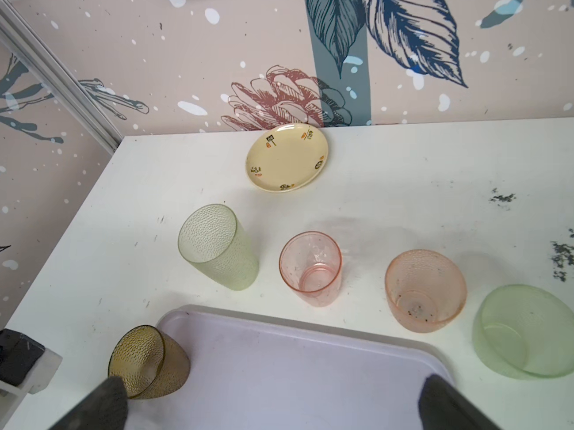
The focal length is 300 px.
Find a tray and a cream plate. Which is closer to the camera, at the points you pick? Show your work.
Tray: pixel (291, 409), depth ≈ 34.1 cm
Cream plate: pixel (288, 154), depth ≈ 54.7 cm
Compare the depths: 34.1 < 54.7
Closer: tray
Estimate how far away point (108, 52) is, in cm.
58.0
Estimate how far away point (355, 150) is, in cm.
51.2
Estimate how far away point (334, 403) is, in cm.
33.3
